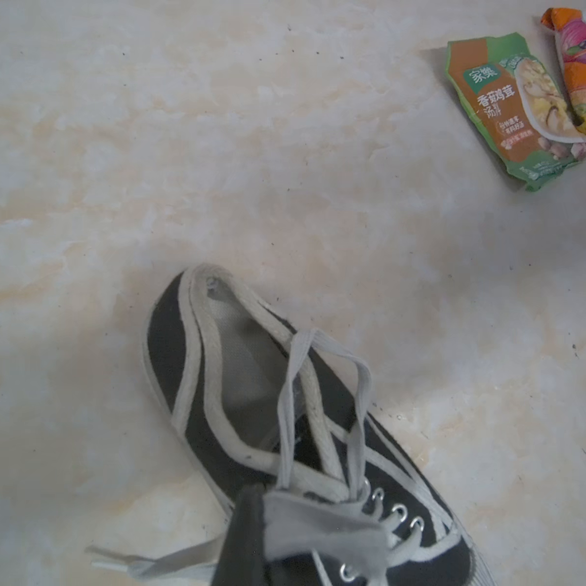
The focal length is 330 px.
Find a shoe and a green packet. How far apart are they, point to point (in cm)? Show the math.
Shoe: pixel (297, 411), depth ≈ 13.0 cm
Green packet: pixel (512, 100), depth ≈ 29.6 cm
Difference in the image plane ≈ 30.4 cm
Depth difference = 29.6 - 13.0 = 16.6 cm
Distance = √(difference in the image plane² + depth difference²) = √(30.4² + 16.6²) = 34.6 cm
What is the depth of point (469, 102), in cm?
29.2
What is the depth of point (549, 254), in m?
0.27
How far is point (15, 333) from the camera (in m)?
0.18
